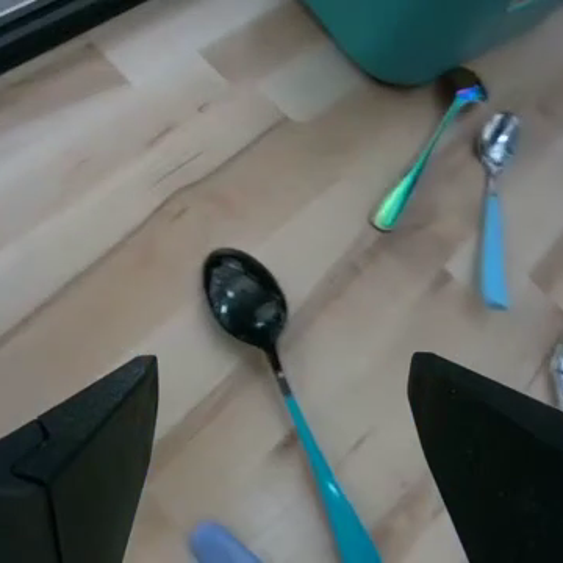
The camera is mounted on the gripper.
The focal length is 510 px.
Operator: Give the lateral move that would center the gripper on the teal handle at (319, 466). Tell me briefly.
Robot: 3.1 centimeters right.
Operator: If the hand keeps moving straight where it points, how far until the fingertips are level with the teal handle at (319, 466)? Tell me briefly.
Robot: 11.5 centimeters from the fingertips.
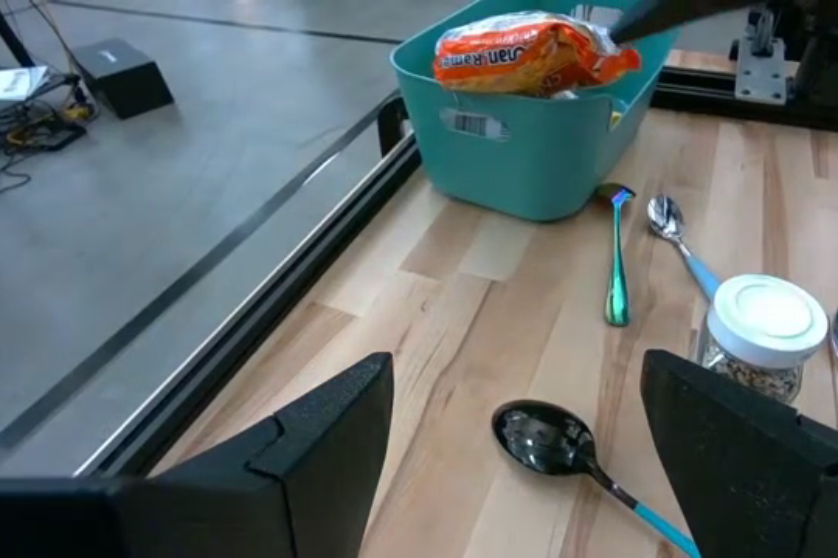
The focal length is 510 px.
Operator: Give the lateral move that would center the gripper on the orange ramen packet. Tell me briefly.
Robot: 2.4 centimeters right.
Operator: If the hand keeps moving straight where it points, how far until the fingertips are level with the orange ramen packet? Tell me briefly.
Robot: 24.0 centimeters from the fingertips.
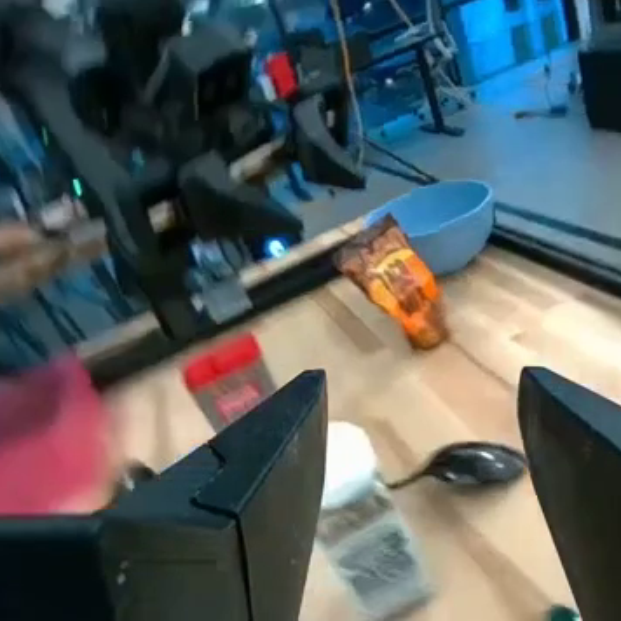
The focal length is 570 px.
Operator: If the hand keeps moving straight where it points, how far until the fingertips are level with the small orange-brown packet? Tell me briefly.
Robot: 39.4 centimeters from the fingertips.
